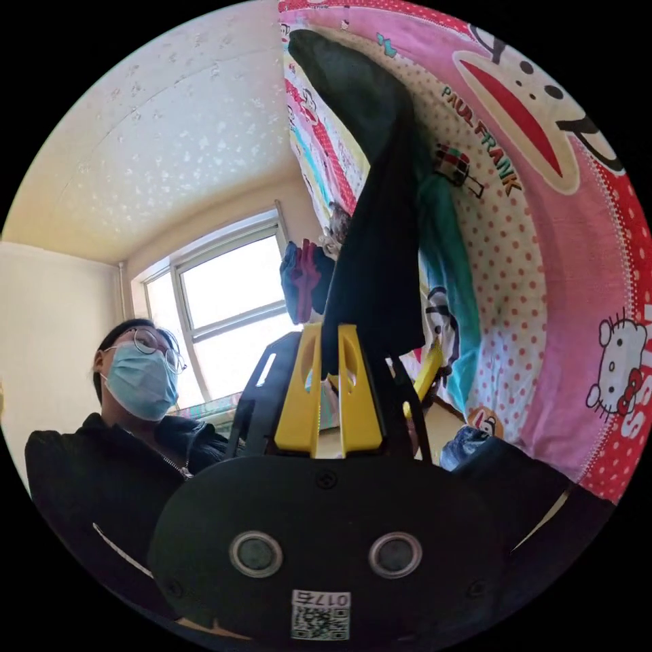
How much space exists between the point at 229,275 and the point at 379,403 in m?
1.914

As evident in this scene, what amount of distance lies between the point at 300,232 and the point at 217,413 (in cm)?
170.0

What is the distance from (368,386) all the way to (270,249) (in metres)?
1.813

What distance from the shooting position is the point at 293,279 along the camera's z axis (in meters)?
0.602

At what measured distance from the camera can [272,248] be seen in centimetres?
162.4

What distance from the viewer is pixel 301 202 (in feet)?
4.518

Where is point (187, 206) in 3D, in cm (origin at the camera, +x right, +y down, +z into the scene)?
(-120.9, -109.8, 118.7)

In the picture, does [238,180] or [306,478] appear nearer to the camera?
[306,478]

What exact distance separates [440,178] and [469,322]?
7.19 inches

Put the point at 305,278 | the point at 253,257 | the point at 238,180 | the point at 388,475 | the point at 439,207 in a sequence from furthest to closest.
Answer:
1. the point at 253,257
2. the point at 238,180
3. the point at 305,278
4. the point at 439,207
5. the point at 388,475

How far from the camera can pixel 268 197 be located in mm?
1367

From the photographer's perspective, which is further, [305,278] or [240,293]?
[240,293]

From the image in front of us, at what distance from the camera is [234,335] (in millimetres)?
1666

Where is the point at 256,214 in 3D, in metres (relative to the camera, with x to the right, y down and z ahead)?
(-0.594, -1.010, 1.389)

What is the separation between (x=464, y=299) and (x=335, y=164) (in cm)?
57.7

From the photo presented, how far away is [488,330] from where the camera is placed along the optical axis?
0.571 ft

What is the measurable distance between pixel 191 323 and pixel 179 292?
35.7cm

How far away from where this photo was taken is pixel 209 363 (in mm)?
1683

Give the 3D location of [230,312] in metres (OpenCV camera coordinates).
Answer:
(-0.898, -0.182, 1.664)

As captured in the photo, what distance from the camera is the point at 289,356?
0.306 ft

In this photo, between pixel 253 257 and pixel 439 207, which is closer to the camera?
pixel 439 207

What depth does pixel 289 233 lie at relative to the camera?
55.91 inches

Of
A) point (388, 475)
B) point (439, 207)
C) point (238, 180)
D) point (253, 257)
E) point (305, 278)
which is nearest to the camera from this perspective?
point (388, 475)
